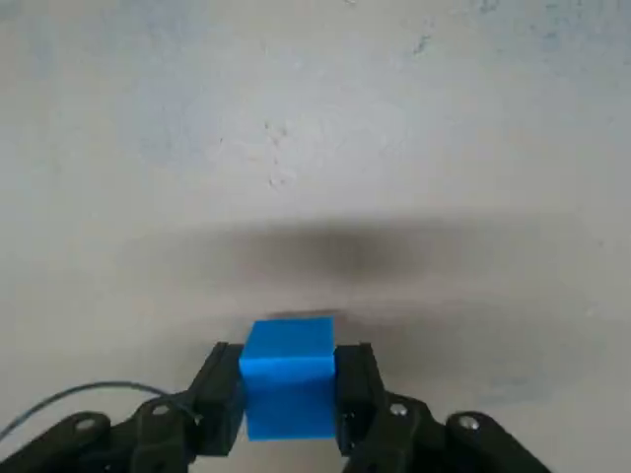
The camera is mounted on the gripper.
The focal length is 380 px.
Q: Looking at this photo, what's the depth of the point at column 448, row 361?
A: about 195mm
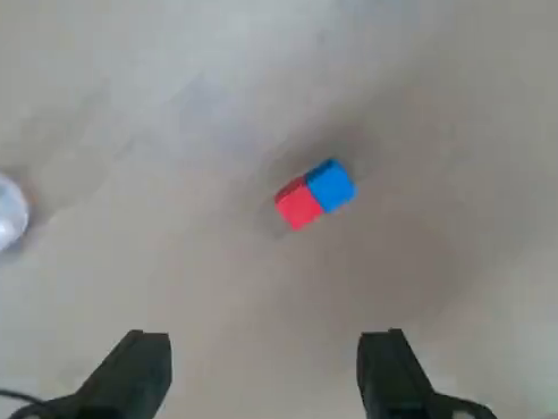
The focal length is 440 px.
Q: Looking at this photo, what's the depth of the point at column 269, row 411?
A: about 539mm
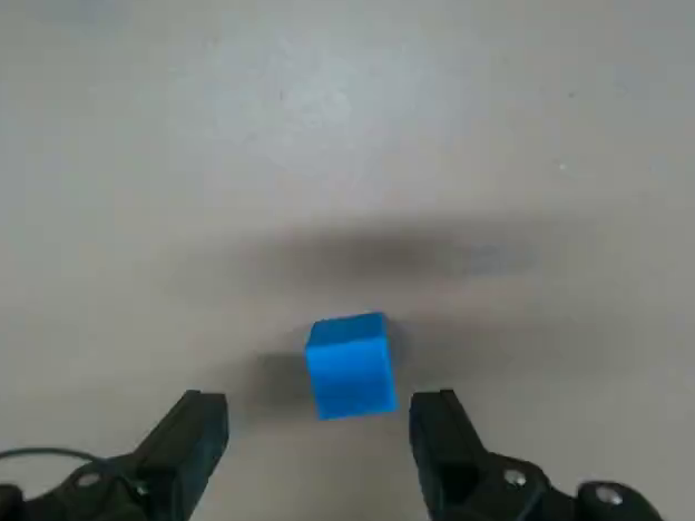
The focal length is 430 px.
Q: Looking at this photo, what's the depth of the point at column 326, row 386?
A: about 180mm
